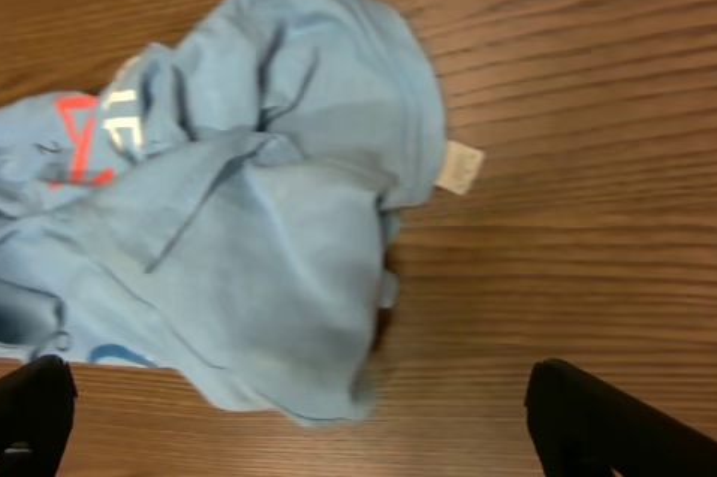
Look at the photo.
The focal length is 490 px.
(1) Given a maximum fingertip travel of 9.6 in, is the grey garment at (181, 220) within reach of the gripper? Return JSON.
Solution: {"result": true}
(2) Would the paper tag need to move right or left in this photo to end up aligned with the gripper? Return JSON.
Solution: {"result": "left"}
